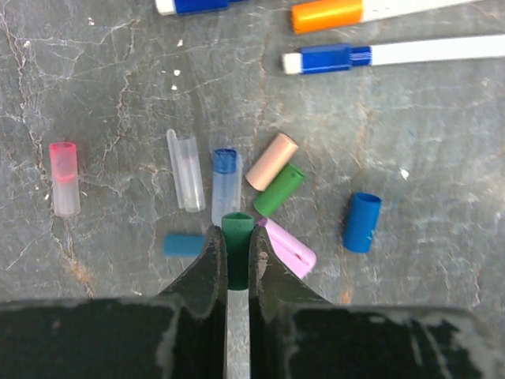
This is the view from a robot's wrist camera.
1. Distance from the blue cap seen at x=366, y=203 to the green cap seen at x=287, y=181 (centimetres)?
~4.3 centimetres
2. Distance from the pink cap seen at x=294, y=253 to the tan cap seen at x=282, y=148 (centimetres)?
~5.9 centimetres
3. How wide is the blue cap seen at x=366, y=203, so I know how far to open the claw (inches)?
~0.6 inches
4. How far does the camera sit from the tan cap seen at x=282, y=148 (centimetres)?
~17.3 centimetres
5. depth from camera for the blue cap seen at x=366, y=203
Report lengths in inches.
~7.0 inches
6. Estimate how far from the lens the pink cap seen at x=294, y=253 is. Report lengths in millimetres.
~189 millimetres
